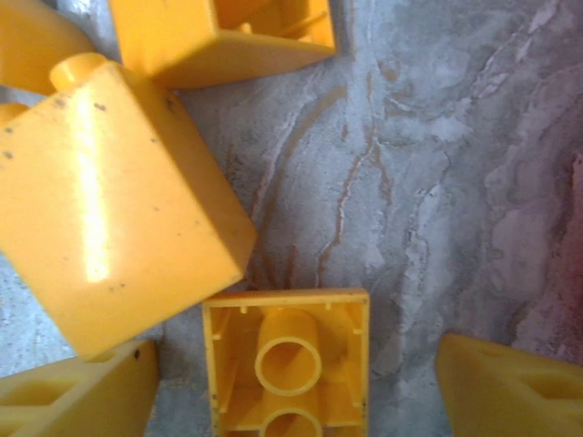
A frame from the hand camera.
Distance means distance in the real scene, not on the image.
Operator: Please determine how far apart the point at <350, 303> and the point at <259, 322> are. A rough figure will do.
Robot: Approximately 2 centimetres.
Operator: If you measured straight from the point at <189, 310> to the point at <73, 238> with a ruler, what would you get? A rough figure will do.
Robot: Approximately 4 centimetres.
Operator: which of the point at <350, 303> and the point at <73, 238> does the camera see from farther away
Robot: The point at <350, 303>.
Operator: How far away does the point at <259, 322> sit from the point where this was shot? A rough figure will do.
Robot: Approximately 8 centimetres.
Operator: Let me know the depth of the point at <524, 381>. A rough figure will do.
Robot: Approximately 7 centimetres.
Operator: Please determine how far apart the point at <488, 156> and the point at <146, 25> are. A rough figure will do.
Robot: Approximately 8 centimetres.
